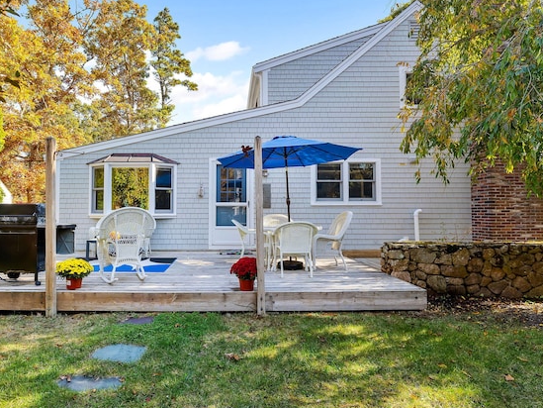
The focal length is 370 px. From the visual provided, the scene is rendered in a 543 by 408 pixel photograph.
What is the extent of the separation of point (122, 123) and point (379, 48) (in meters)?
15.2

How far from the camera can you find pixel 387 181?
28.2 ft

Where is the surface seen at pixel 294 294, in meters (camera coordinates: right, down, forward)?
(0.26, 1.05, 4.26)

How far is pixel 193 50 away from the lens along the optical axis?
2119cm

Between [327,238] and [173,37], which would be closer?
[327,238]

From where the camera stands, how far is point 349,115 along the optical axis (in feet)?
28.2

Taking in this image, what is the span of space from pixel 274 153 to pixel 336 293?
9.16ft

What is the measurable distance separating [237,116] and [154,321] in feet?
18.1

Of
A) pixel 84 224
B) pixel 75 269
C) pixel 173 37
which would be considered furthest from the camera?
pixel 173 37

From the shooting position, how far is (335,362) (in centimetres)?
300

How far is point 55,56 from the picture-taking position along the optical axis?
14.4m

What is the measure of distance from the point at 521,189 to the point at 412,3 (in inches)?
197

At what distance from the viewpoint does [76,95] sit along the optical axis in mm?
16128

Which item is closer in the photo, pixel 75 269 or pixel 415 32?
pixel 75 269

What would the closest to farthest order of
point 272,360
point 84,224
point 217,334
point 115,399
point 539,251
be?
point 115,399, point 272,360, point 217,334, point 539,251, point 84,224

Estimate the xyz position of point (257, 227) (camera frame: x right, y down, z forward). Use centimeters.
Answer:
(-16, 26, 407)

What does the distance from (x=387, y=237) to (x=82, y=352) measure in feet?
22.7

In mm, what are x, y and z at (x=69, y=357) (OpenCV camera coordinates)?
(-1655, 1261, 2967)

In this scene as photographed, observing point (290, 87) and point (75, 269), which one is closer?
point (75, 269)

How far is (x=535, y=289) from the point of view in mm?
5335

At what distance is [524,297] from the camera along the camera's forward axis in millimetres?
5285

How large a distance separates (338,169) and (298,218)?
1.50m

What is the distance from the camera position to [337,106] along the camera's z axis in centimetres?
858
